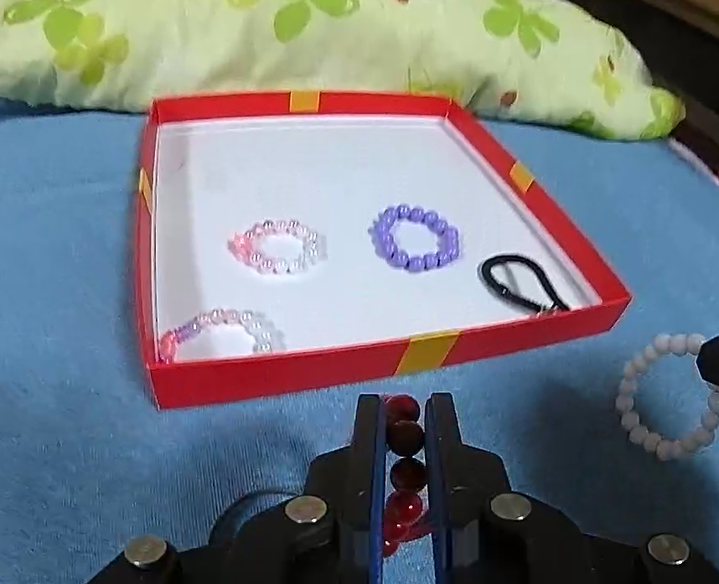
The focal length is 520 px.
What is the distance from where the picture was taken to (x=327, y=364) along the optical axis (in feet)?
0.721

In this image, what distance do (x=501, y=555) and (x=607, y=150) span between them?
0.557 metres

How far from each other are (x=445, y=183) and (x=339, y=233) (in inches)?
4.26

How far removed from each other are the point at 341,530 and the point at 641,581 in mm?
46

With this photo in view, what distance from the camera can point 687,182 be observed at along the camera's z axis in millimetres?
518

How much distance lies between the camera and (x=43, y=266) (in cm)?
25.9

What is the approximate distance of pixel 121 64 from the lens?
1.184 feet

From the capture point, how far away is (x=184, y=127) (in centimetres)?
38.1

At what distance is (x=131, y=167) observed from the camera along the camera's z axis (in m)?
0.341

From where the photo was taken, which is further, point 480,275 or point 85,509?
point 480,275

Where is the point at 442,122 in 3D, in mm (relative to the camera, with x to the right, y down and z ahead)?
(75, -156, 452)

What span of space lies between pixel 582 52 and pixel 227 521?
55.6cm

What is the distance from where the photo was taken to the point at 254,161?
360mm

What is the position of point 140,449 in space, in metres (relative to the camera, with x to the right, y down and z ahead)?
(-0.093, 0.067, 0.197)

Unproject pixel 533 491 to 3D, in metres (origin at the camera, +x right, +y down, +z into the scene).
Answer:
(0.077, 0.090, 0.210)

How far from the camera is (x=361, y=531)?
71 mm

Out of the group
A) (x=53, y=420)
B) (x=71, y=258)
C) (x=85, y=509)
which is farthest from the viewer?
(x=71, y=258)

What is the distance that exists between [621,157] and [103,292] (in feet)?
1.740

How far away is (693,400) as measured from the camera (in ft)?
0.857

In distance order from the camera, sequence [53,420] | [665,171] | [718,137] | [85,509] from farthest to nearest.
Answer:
1. [718,137]
2. [665,171]
3. [53,420]
4. [85,509]

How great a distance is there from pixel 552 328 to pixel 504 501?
206 millimetres

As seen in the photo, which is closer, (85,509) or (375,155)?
(85,509)

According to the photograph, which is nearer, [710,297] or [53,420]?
[53,420]
